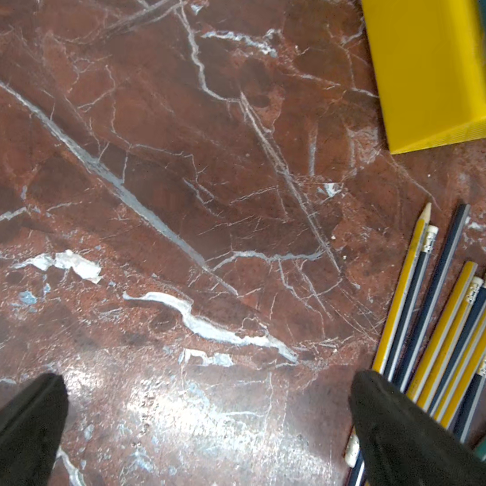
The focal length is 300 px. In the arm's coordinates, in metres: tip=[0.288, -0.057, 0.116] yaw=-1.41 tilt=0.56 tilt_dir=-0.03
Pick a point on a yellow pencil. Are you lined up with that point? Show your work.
Yellow pencil: pixel (470, 267)
Going straight down, the gripper lands at: (189, 312)
Gap right in the image ~ 0.205 m
Gap up in the image ~ 0.026 m
Image right, in the arm's axes = (cos(yaw), sin(yaw)) = (cos(-1.41), sin(-1.41)) = (0.160, -0.987)
Image up, in the arm's axes = (-sin(yaw), cos(yaw)) = (0.987, 0.160)
Move = gap right * image right + gap up * image up = 0.205 * (0.160, -0.987) + 0.026 * (0.987, 0.160) = (0.058, -0.198) m
New position = tip + move = (0.288, -0.057) + (0.058, -0.198) = (0.346, -0.255) m
Length of the move = sqrt(0.058**2 + (-0.198)**2) = 0.206 m
Lined up (within 0.02 m)? 0.206 >= 0.02, so no
